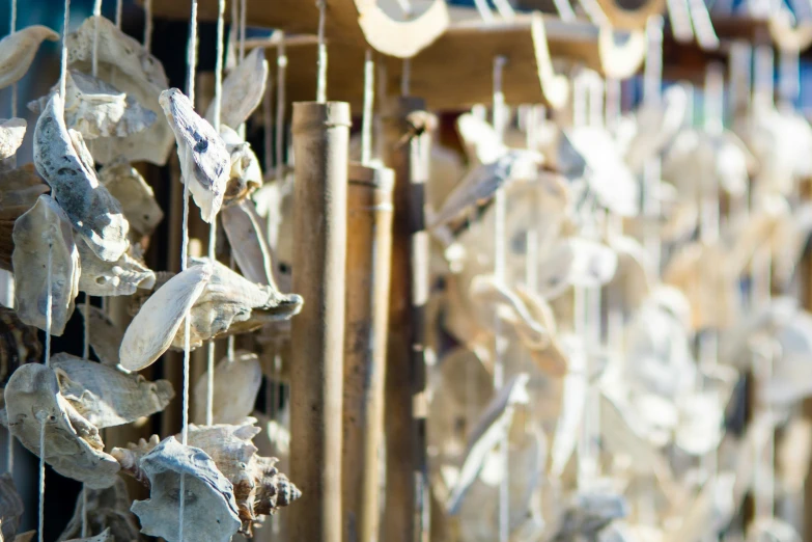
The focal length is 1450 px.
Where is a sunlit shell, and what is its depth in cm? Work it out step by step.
Position in the image: (34, 266)
Endpoints: (43, 195), (52, 333)
Span in pixels = √((52 - 43)² + (333 - 195)²) = 138 px
Actual span ≈ 5.8 cm
Depth = focal length × actual span / span in pixels = 1450 × 5.8 / 138 = 60.9 cm
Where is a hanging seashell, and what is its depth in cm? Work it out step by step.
Position in the image: (78, 184)
Endpoints: (43, 111), (117, 259)
Span in pixels = √((117 - 43)² + (259 - 111)²) = 165 px
Actual span ≈ 6.8 cm
Depth = focal length × actual span / span in pixels = 1450 × 6.8 / 165 = 59.8 cm
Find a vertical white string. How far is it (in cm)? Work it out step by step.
Position in the image: (367, 108)
Endpoints: (365, 164), (370, 49)
Span in pixels = √((370 - 365)² + (164 - 49)²) = 115 px
Actual span ≈ 5.9 cm
Depth = focal length × actual span / span in pixels = 1450 × 5.9 / 115 = 74.4 cm
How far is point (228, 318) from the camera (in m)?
0.63
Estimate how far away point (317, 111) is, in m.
0.67
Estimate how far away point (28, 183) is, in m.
0.64
